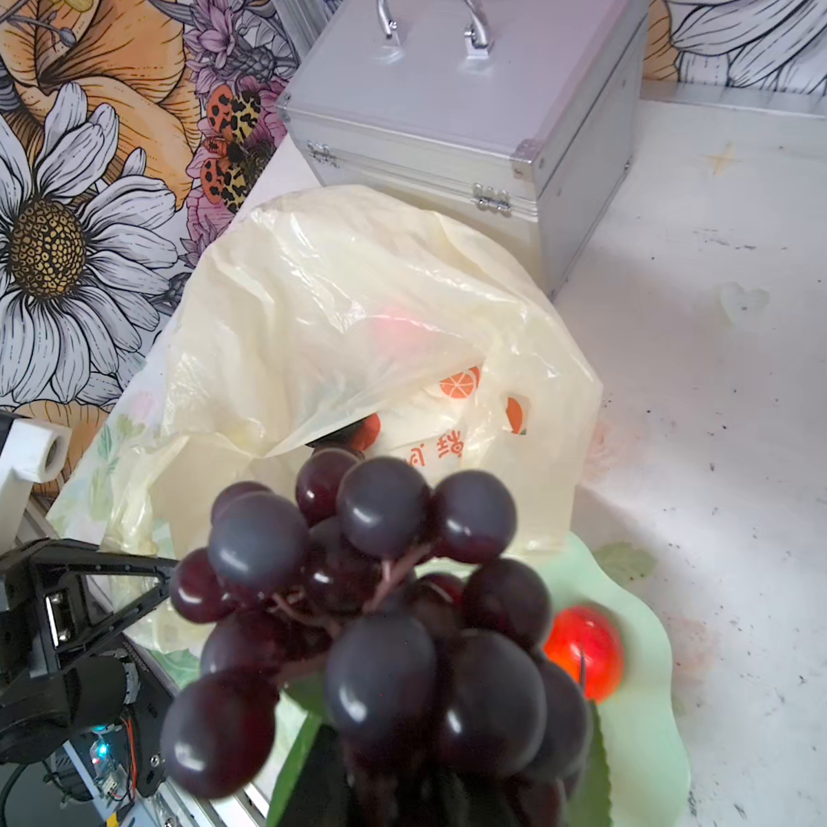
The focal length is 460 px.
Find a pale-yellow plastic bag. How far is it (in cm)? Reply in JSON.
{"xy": [353, 311], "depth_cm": 38.3}
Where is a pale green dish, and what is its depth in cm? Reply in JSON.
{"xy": [642, 742], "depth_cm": 27.5}
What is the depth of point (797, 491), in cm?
32.4
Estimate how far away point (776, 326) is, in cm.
35.9
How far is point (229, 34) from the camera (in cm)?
60.3
